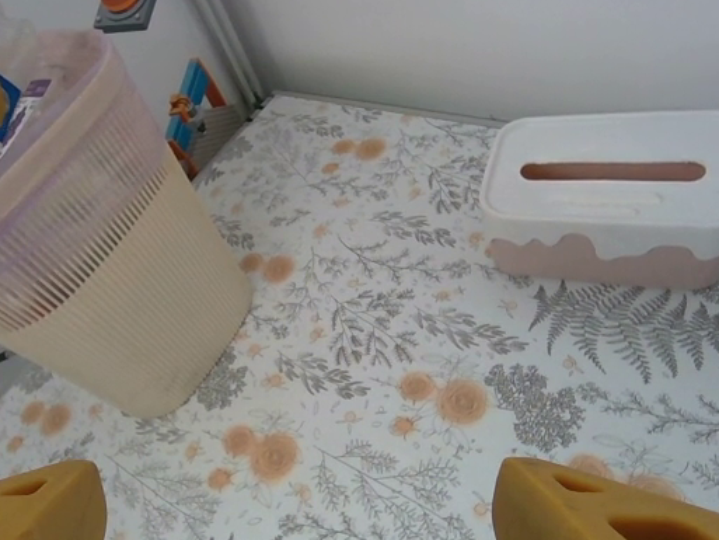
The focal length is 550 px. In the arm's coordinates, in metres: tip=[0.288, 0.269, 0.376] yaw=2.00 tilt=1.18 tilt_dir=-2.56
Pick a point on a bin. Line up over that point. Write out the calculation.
Bin: at (114, 274)
Going straight down, the gripper lands: below the picture
Error right in the picture ≈ -0.199 m
Error up in the picture ≈ 0.233 m
Picture right, in the arm's axes = (cos(yaw), sin(yaw)) = (cos(2.00), sin(2.00)) = (-0.416, 0.909)
Picture up, in the arm's axes = (-sin(yaw), cos(yaw)) = (-0.909, -0.416)
Move = error right × picture right + error up × picture up = -0.199 × (-0.416, 0.909) + 0.233 × (-0.909, -0.416) = (-0.129, -0.278) m
New position = tip + move = (0.288, 0.269) + (-0.129, -0.278) = (0.159, -0.009) m
Distance to move = √((-0.129)² + (-0.278)²) = 0.306 m
Lined up already (within 0.02 m)? 0.306 ≥ 0.02, so no
